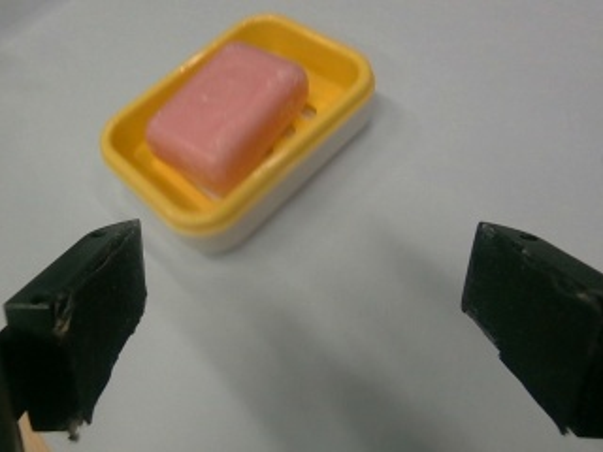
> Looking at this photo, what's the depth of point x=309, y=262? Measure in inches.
Roughly 7.8 inches.
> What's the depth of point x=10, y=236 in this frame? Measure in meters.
I'd say 0.218 meters.
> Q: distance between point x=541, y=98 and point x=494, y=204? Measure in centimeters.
~7.7 centimeters
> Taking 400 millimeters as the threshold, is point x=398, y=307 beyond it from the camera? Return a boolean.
false
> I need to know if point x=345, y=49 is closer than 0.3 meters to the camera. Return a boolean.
true
